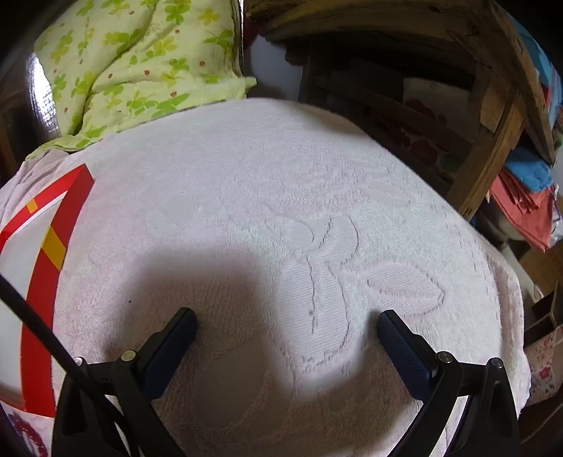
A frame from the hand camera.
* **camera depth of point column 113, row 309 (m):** 0.095
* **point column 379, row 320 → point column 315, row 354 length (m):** 0.035
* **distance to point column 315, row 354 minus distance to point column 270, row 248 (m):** -0.038
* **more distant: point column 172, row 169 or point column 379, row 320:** point column 172, row 169
